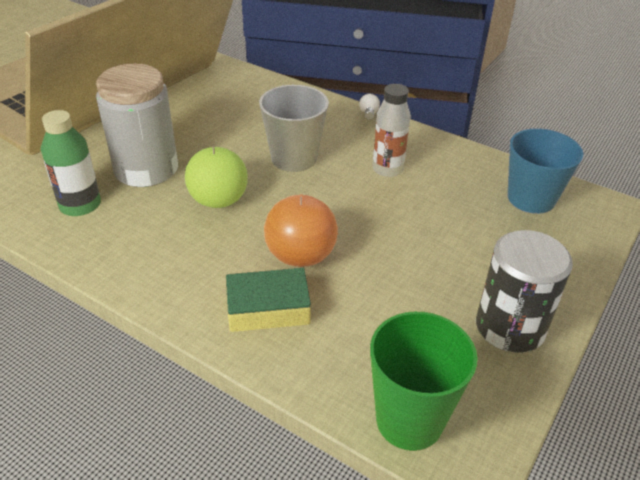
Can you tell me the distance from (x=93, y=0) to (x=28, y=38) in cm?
230.5

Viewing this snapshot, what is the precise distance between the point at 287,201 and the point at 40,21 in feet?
2.55

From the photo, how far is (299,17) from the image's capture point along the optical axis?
5.683ft

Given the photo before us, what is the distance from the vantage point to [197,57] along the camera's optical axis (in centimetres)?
108.1

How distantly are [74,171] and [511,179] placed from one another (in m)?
0.54

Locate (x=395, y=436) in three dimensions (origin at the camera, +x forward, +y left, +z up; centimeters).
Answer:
(59.9, -6.7, -17.4)

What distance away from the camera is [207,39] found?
106.2 cm

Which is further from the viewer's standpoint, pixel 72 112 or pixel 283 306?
pixel 72 112

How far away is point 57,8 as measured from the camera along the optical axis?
129.1 cm

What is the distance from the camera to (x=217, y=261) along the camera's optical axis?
78.7cm

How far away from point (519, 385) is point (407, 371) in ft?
0.40

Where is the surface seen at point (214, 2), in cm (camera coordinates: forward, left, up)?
(99.4, 15.5, 35.0)

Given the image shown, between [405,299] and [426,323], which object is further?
[405,299]

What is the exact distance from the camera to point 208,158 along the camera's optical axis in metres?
0.82

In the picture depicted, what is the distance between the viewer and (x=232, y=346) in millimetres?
695

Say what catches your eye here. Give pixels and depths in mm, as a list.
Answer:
- cup [536,180]: 821 mm
- jar [137,124]: 818 mm

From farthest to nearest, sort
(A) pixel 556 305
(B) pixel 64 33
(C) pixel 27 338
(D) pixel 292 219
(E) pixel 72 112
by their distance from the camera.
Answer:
(C) pixel 27 338
(E) pixel 72 112
(B) pixel 64 33
(D) pixel 292 219
(A) pixel 556 305

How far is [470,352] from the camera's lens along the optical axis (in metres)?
0.57
